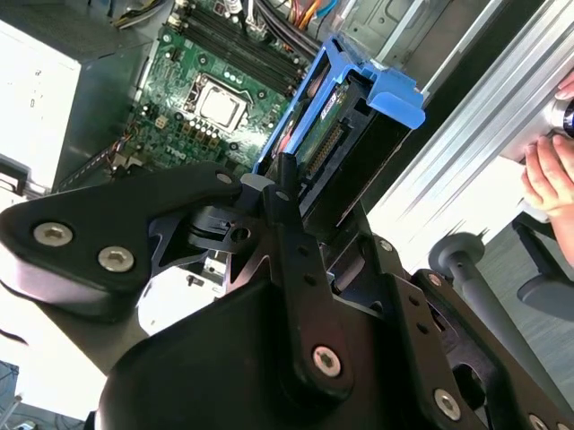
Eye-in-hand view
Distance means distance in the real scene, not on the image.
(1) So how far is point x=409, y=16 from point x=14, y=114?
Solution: Approx. 388mm.
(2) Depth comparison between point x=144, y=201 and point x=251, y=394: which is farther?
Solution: Point x=144, y=201.
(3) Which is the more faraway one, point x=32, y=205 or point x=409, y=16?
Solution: Point x=409, y=16.
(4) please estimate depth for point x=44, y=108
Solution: Approx. 288mm.
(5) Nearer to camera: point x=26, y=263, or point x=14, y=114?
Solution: Point x=26, y=263.
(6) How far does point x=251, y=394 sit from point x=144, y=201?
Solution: Approx. 51mm.
